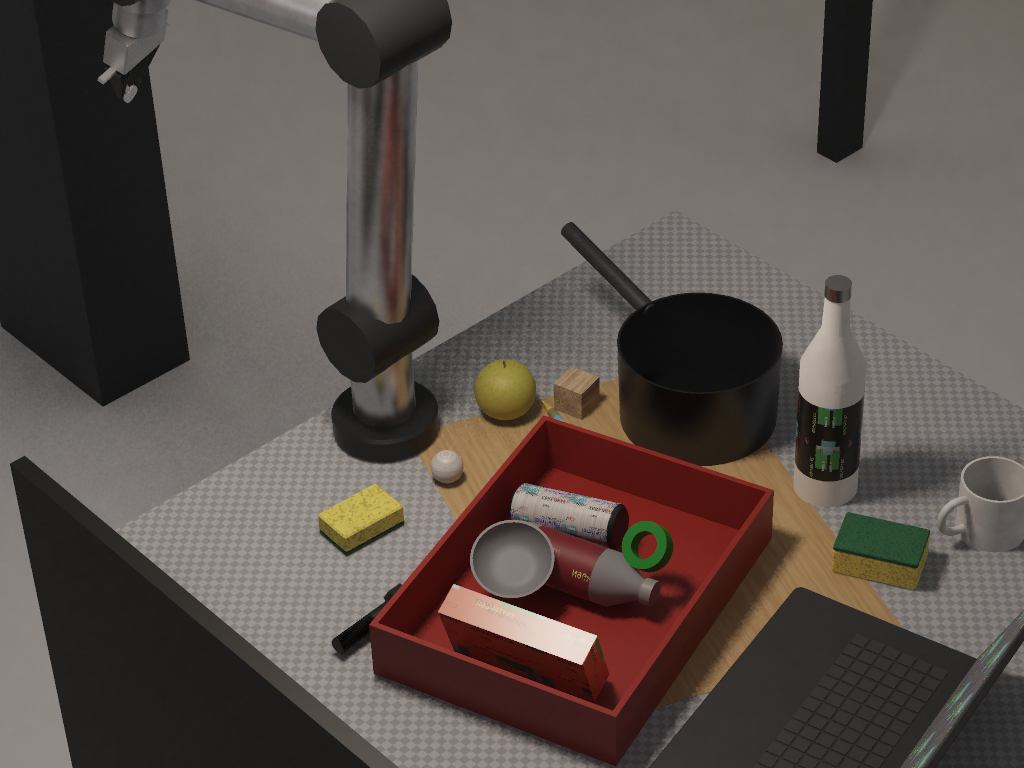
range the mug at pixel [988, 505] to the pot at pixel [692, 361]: 48cm.
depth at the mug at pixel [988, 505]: 281cm.
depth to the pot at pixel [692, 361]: 313cm.
